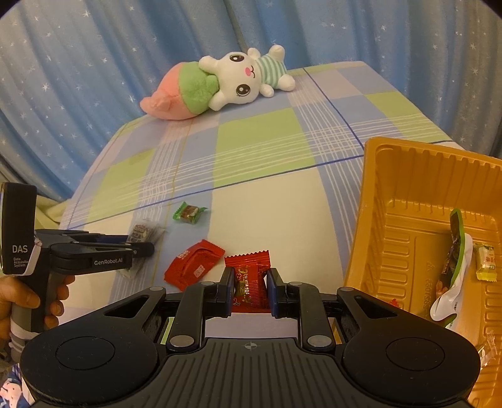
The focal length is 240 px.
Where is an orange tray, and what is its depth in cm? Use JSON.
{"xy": [413, 183], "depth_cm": 20.6}
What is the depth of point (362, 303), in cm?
7.9
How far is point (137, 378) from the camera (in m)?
0.040
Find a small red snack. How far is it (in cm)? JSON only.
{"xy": [194, 262], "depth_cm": 24.1}
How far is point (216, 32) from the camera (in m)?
0.479
